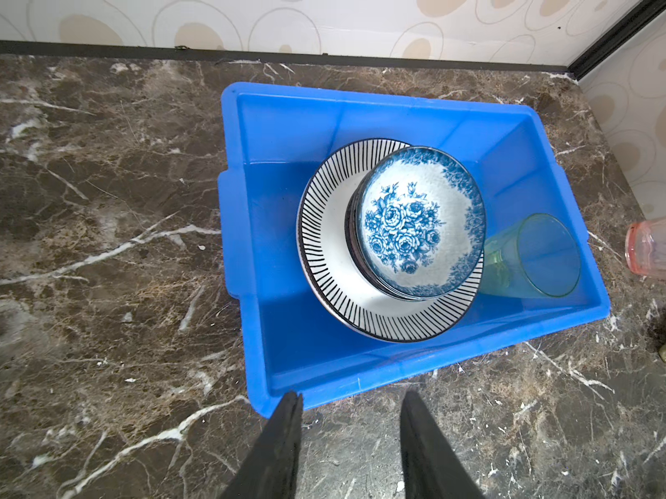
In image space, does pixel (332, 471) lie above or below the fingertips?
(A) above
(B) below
(B)

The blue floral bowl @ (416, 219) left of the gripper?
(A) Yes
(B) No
(B)

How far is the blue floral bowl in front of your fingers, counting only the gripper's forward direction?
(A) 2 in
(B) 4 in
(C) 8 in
(C)

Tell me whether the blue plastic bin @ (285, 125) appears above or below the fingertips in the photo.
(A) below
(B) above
(B)

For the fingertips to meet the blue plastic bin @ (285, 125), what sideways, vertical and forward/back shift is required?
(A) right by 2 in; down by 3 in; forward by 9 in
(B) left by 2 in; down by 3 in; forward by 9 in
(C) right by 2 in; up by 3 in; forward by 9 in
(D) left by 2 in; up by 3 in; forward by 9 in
(D)

